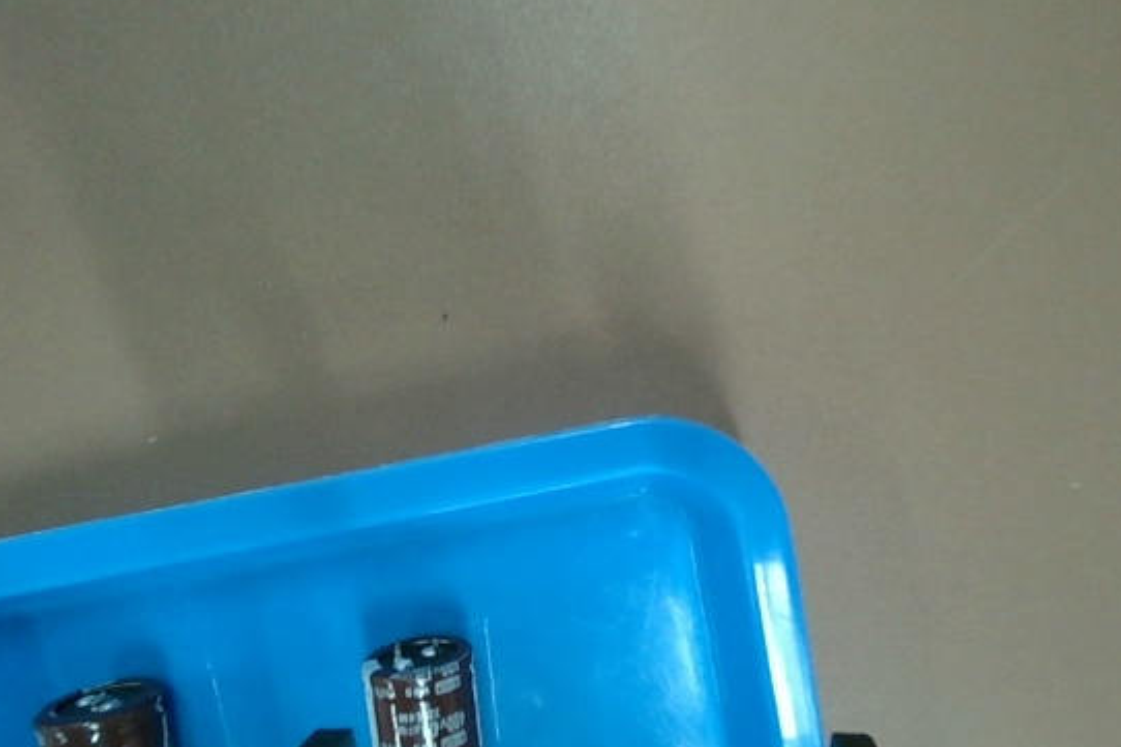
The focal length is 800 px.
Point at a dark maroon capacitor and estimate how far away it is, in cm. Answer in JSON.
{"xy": [418, 679], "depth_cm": 20.9}
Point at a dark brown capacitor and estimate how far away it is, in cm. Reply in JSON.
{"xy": [106, 737], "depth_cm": 21.0}
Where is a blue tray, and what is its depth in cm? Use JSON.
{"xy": [611, 561], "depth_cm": 23.8}
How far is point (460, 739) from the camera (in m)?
0.217
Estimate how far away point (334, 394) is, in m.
0.227
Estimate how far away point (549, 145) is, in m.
0.221
